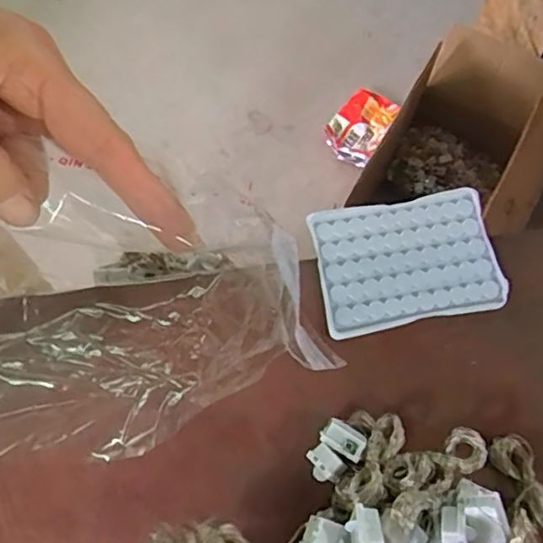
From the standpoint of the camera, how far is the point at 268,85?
1.490 m

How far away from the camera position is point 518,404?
0.396 m

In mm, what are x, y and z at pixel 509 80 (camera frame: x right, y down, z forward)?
(425, -340, 1062)

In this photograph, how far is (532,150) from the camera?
1080 mm

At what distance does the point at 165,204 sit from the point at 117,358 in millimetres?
167

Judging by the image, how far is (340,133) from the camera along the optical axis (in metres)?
1.314

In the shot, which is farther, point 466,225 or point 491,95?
point 491,95

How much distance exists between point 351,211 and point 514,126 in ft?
2.424

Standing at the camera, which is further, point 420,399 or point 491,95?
point 491,95

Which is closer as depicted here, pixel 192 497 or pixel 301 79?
pixel 192 497

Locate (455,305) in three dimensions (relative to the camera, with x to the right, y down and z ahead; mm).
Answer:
(128, 23, 411)

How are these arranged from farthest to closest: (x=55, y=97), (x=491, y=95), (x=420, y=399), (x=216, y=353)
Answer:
(x=491, y=95)
(x=420, y=399)
(x=216, y=353)
(x=55, y=97)

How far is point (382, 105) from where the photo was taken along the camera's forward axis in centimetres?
130.9

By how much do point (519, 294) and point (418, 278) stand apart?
0.240 ft

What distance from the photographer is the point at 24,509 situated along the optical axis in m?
0.369

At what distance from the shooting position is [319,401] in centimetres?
39.7

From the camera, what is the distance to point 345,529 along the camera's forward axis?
1.080 ft

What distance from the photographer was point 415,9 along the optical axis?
1.503 meters

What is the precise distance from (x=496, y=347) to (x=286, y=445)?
0.522ft

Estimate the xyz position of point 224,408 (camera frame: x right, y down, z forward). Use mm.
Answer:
(-32, 92, 397)

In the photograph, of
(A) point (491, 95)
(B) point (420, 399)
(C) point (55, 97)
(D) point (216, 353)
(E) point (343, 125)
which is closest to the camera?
(C) point (55, 97)

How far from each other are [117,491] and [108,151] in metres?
0.240

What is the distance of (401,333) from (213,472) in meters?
0.155
